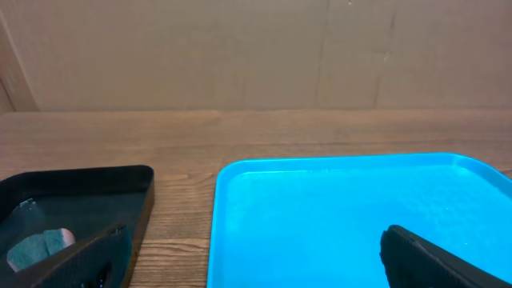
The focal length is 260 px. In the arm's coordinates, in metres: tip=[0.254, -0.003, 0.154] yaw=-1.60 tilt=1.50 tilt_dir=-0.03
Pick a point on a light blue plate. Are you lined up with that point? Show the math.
Light blue plate: at (306, 210)
Going straight down, the gripper lands: below the picture
Gap right in the picture ≈ 0.066 m
Gap up in the picture ≈ 0.177 m
Picture right, in the arm's axes = (cos(yaw), sin(yaw)) = (cos(-1.60), sin(-1.60)) = (-0.029, -1.000)
Picture up, in the arm's axes = (-sin(yaw), cos(yaw)) = (1.000, -0.029)
Move = gap right · picture right + gap up · picture up = 0.066 · (-0.029, -1.000) + 0.177 · (1.000, -0.029) = (0.175, -0.071) m
Goal = tip + move = (0.254, -0.003) + (0.175, -0.071) = (0.429, -0.074) m
Length of the move = √(0.175² + (-0.071)²) = 0.189 m
Lined up (within 0.02 m)? 0.189 ≥ 0.02, so no
